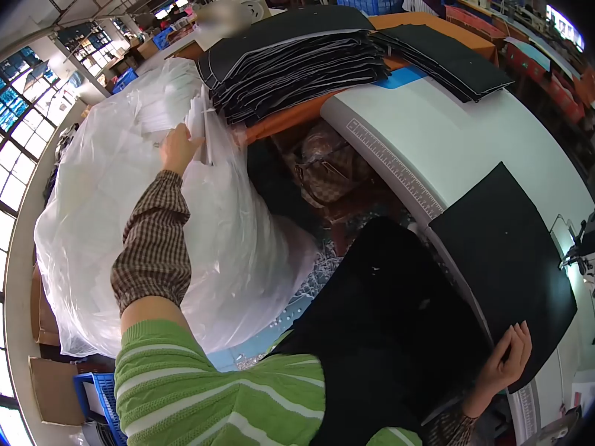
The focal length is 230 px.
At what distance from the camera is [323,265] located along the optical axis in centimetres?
107.8

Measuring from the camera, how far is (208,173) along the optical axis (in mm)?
429

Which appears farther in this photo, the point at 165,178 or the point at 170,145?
the point at 170,145

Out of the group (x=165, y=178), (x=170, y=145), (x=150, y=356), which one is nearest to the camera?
(x=150, y=356)

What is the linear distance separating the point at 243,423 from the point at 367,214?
3.509ft

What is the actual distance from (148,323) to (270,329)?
934 mm

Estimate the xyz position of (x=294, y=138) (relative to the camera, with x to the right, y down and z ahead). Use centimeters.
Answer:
(-0.6, -25.8, 66.0)

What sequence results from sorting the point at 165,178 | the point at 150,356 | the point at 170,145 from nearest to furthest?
the point at 150,356 → the point at 165,178 → the point at 170,145

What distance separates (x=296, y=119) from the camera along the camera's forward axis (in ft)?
1.518

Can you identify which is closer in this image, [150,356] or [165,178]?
[150,356]

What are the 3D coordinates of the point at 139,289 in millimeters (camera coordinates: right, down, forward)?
(-196, 81, 226)

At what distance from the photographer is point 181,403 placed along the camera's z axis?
0.111 meters

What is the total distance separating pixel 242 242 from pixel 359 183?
0.418 m

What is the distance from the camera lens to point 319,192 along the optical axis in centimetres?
67.2

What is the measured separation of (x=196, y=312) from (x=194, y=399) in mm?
280

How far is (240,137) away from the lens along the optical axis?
45.0 centimetres

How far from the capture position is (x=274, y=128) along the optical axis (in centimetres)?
46.0

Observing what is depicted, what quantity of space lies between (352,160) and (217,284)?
46.0 centimetres

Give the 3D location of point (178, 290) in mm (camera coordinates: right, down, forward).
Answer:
(-173, 98, 292)

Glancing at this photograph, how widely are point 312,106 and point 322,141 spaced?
0.129 m

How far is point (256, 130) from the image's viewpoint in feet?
1.492

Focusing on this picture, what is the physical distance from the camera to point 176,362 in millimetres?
149

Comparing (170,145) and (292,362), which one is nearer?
(292,362)
